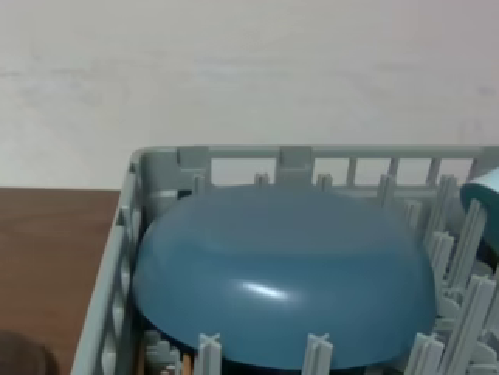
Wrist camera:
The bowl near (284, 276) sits 26.2cm from the camera.
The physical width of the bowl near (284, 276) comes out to 17.4cm.
